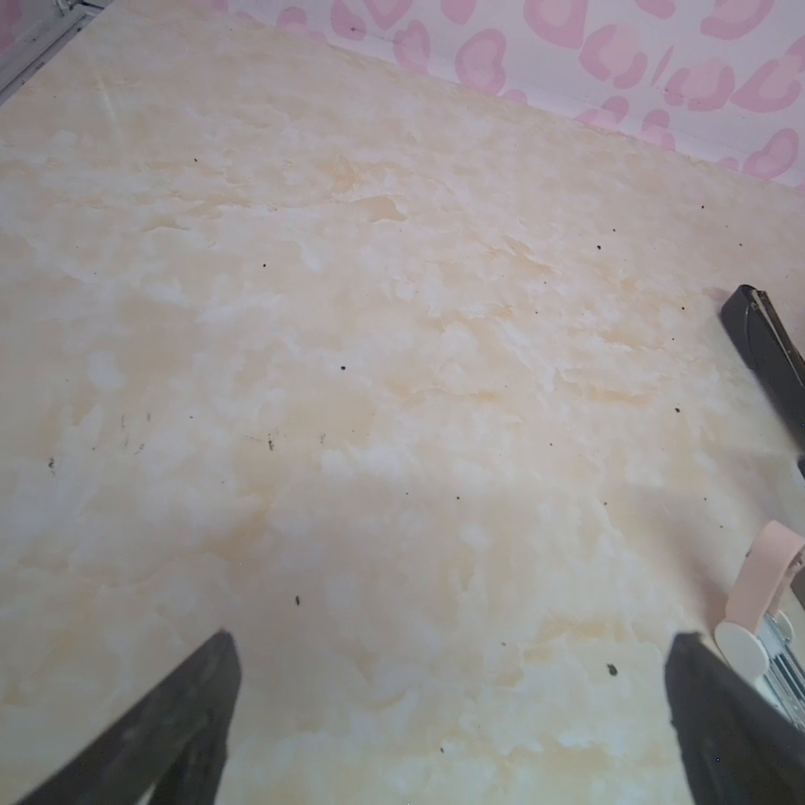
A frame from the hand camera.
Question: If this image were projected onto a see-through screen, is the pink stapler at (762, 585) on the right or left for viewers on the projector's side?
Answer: right

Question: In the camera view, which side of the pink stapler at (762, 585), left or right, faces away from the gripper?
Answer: right

